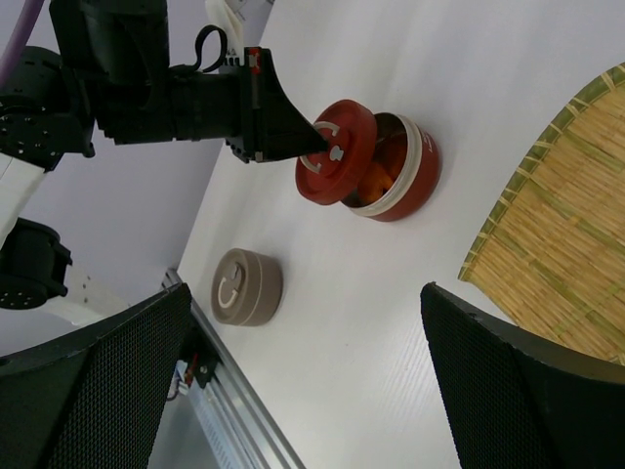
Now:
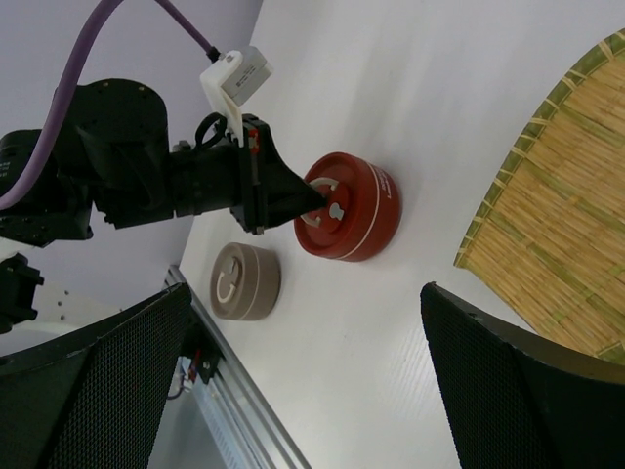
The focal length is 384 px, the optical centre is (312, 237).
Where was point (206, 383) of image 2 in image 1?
[203, 387]
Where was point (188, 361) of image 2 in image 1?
[185, 365]
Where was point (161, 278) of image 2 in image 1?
[159, 282]
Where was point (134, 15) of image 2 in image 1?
hidden
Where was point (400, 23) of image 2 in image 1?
[409, 42]
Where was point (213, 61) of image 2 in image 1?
moved
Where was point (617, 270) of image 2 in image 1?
[615, 288]
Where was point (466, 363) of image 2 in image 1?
on the gripper
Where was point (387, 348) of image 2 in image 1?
[388, 357]
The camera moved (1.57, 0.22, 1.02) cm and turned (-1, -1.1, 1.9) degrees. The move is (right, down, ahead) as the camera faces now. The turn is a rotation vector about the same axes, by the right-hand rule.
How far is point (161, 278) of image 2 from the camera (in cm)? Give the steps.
Same point in image 1: (159, 282)
Lens distortion: small
With the camera's turn undone = (159, 282) rotated by (1, 1.1, -1.9) degrees = (169, 280)
Parallax in x = 169 - 161 = 8 px, too small to triangulate
Depth by eye ~ 99.7 cm
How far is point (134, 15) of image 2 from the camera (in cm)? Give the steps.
Same point in image 1: hidden, so can't triangulate
Depth by eye ~ 79.4 cm
